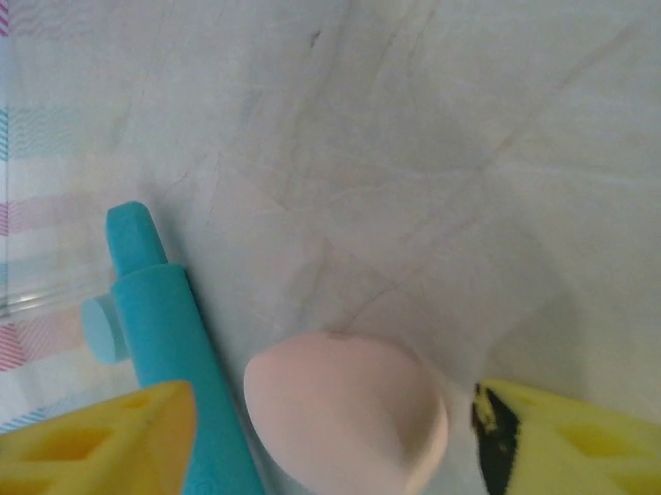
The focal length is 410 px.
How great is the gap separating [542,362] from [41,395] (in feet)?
2.616

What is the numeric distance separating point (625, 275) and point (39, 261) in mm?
513

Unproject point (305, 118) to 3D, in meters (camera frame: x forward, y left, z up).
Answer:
(0.117, 0.006, 0.038)

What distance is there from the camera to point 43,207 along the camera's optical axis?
37.0cm

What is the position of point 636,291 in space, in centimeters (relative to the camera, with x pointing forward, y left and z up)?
(7.1, -5.5, -0.8)

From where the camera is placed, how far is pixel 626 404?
76 millimetres

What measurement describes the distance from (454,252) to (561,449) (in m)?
0.045

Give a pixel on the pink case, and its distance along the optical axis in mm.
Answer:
[346,413], 93 mm

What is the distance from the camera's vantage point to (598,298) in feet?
0.247

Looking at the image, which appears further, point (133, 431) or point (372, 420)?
point (372, 420)

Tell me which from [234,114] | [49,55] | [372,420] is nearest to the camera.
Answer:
[372,420]

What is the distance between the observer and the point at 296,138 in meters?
0.121

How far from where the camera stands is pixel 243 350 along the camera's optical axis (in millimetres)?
170

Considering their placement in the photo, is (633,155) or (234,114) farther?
(234,114)

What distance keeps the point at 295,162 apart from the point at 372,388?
0.228ft

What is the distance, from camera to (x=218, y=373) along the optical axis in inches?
6.87

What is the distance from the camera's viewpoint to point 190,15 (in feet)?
0.478

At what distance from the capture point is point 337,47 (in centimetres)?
10.4
